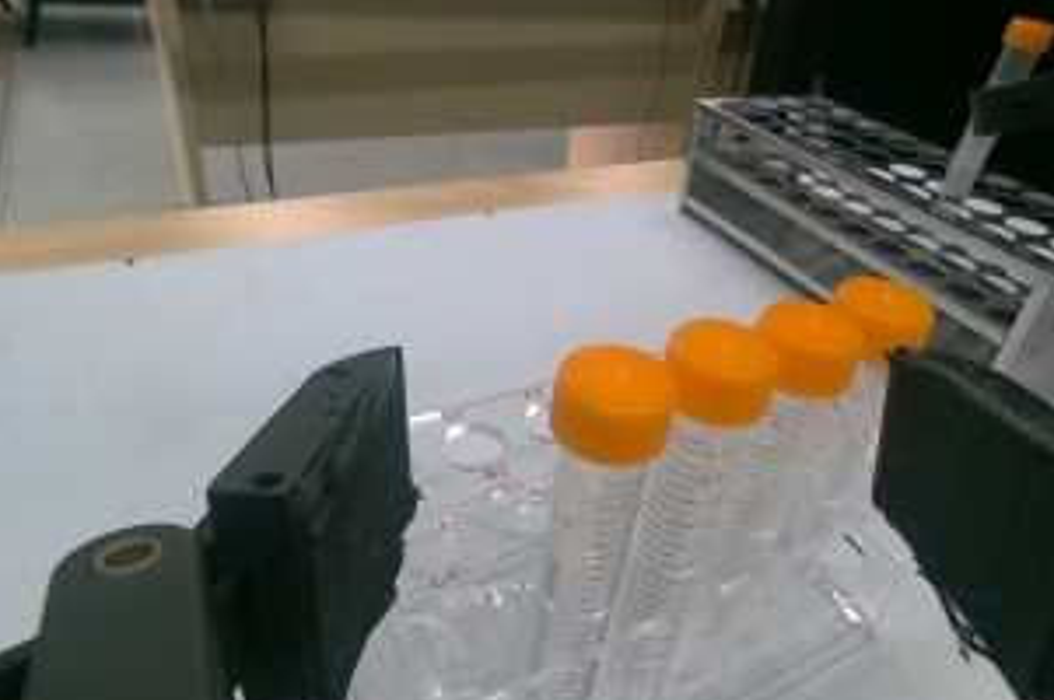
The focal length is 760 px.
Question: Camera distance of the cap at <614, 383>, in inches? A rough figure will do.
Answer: roughly 5 in

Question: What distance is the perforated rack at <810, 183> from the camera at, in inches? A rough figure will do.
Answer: roughly 17 in

